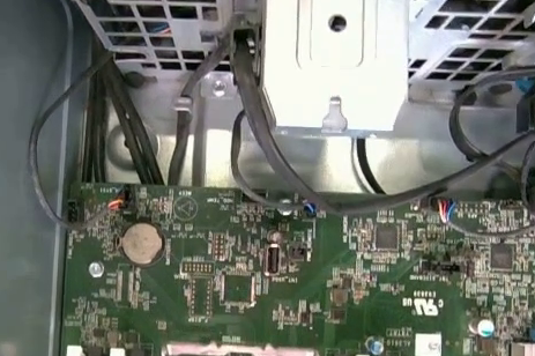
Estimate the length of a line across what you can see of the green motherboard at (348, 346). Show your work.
Real size ~ 22.5 cm
Endpoints: (63, 341), (511, 349)
Size in pixels = sqrt((511 - 63)**2 + (349 - 341)**2) = 448 px
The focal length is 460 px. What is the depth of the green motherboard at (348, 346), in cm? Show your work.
Depth = focal length * real size / size in pixels = 460 * 22.5 / 448 = 23.1 cm
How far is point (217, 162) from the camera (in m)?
0.25
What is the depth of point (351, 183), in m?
0.24
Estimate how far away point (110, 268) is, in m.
0.23
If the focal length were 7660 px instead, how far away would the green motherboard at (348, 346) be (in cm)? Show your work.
Depth = focal length * real size / size in pixels = 7660 * 22.5 / 448 = 384.7 cm
